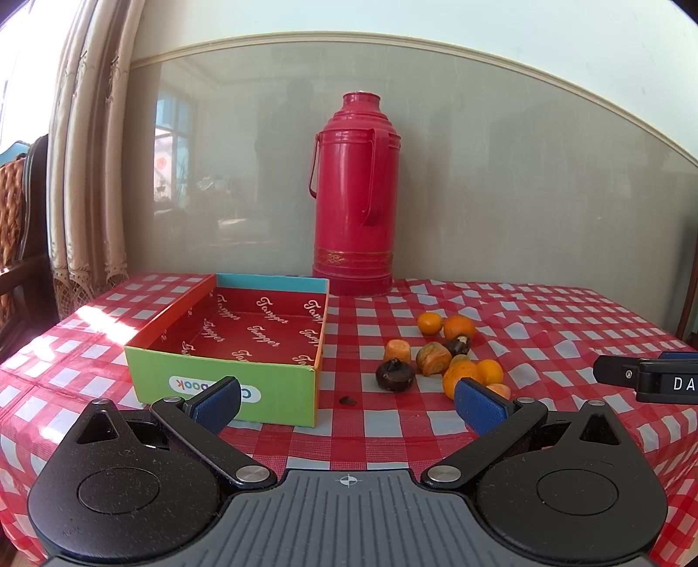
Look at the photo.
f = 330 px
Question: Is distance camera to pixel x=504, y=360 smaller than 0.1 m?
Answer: Nope.

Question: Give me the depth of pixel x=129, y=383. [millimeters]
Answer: 267

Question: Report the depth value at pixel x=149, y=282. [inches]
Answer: 23

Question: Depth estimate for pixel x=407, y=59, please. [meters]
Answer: 0.56

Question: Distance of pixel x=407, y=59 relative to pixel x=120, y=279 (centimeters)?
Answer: 82

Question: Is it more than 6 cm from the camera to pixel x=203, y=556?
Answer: Nope.

